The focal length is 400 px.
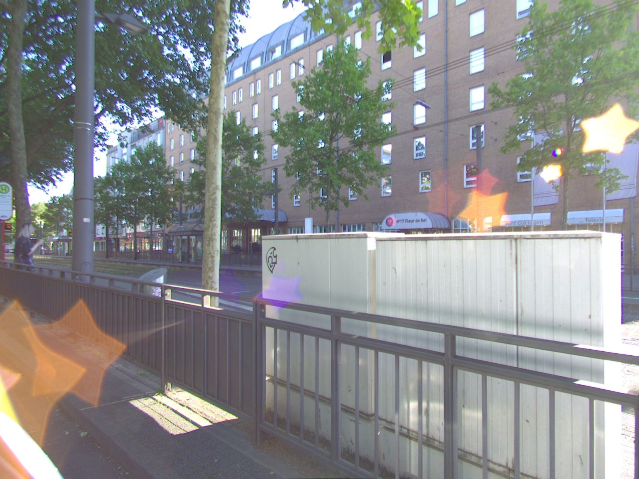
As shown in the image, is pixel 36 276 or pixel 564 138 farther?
pixel 564 138

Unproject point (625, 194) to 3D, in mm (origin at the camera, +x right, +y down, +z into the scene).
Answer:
(14790, -2093, 18750)

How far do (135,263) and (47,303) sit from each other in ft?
106

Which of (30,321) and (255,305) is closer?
(30,321)

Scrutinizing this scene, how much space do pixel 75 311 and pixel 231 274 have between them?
17.9 meters

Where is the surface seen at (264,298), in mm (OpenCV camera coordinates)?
(-1715, 1814, 12639)

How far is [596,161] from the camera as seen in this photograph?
11.0 meters

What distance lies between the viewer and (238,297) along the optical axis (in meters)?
13.3

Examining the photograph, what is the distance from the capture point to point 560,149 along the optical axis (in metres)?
12.2

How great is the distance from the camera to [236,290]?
15595mm

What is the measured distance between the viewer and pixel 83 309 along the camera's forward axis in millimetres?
5335

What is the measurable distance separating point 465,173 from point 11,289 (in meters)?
28.0

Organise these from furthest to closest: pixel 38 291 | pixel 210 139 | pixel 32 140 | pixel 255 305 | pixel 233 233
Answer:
pixel 233 233 > pixel 32 140 > pixel 255 305 > pixel 38 291 > pixel 210 139

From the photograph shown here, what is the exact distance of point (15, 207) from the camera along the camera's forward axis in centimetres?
1207

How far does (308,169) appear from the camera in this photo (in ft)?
67.5

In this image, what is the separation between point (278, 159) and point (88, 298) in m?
41.4

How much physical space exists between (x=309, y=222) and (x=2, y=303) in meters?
32.4

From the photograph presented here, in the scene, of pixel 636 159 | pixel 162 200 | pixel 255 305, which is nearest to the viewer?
pixel 255 305

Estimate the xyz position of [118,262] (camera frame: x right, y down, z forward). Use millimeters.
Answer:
(-19080, 2135, 38582)

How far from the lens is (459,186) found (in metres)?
29.9

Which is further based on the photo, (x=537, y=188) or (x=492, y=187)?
(x=492, y=187)

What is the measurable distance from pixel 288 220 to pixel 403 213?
15051 millimetres

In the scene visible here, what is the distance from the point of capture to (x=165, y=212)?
39580 mm
